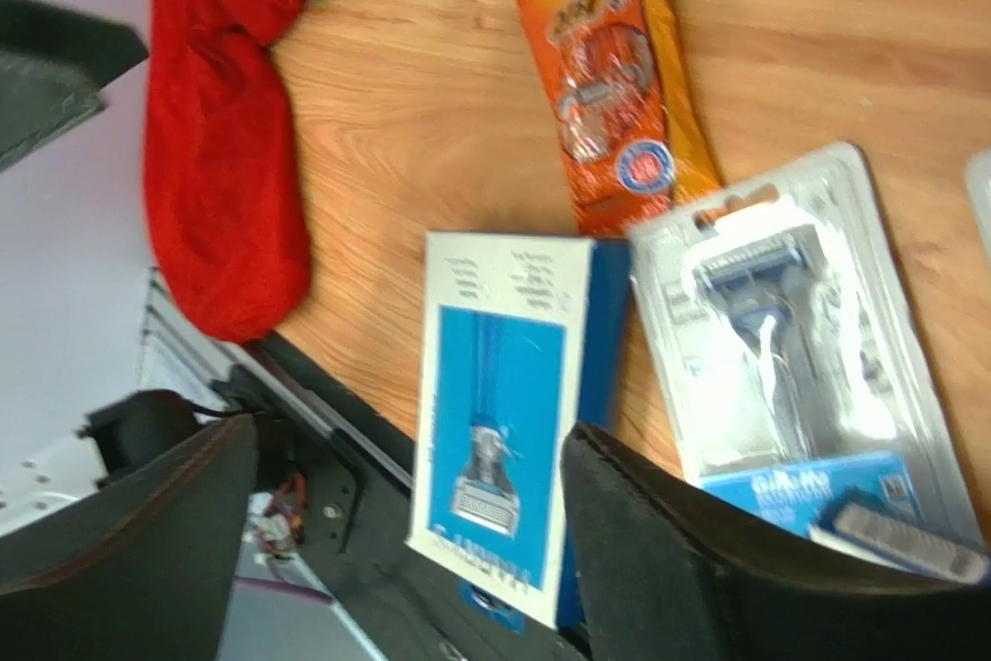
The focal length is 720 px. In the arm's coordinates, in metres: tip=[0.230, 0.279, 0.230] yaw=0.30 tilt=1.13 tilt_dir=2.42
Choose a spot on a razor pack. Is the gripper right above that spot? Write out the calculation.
Razor pack: pixel (787, 352)
Where the gripper would land: (789, 391)
Gap right in the image ≈ 0.000 m
Gap up in the image ≈ 0.017 m
Image right, in the arm's axes = (cos(yaw), sin(yaw)) = (cos(0.30), sin(0.30)) = (0.955, 0.296)
Image up, in the arm's axes = (-sin(yaw), cos(yaw)) = (-0.296, 0.955)
Move = gap right × image right + gap up × image up = 0.000 × (0.955, 0.296) + 0.017 × (-0.296, 0.955) = (-0.005, 0.016) m
New position = tip + move = (0.230, 0.279) + (-0.005, 0.016) = (0.225, 0.295) m
Distance to move = √((-0.005)² + 0.016²) = 0.017 m
Lined up (within 0.02 m)? 0.017 < 0.02, so yes
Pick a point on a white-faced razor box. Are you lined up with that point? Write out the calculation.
White-faced razor box: pixel (527, 293)
Where the gripper would land: (789, 391)
Gap right in the image ≈ -0.111 m
Gap up in the image ≈ 0.046 m
Image right, in the arm's axes = (cos(yaw), sin(yaw)) = (cos(0.30), sin(0.30)) = (0.955, 0.296)
Image up, in the arm's axes = (-sin(yaw), cos(yaw)) = (-0.296, 0.955)
Move = gap right × image right + gap up × image up = -0.111 × (0.955, 0.296) + 0.046 × (-0.296, 0.955) = (-0.120, 0.011) m
New position = tip + move = (0.230, 0.279) + (-0.120, 0.011) = (0.110, 0.290) m
Distance to move = √((-0.120)² + 0.011²) = 0.121 m
Lined up (within 0.02 m)? 0.121 ≥ 0.02, so no
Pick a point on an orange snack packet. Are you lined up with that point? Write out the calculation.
Orange snack packet: pixel (596, 11)
Where the gripper would land: (789, 391)
Gap right in the image ≈ -0.068 m
Gap up in the image ≈ 0.169 m
Image right, in the arm's axes = (cos(yaw), sin(yaw)) = (cos(0.30), sin(0.30)) = (0.955, 0.296)
Image up, in the arm's axes = (-sin(yaw), cos(yaw)) = (-0.296, 0.955)
Move = gap right × image right + gap up × image up = -0.068 × (0.955, 0.296) + 0.169 × (-0.296, 0.955) = (-0.115, 0.141) m
New position = tip + move = (0.230, 0.279) + (-0.115, 0.141) = (0.115, 0.420) m
Distance to move = √((-0.115)² + 0.141²) = 0.182 m
Lined up (within 0.02 m)? 0.182 ≥ 0.02, so no
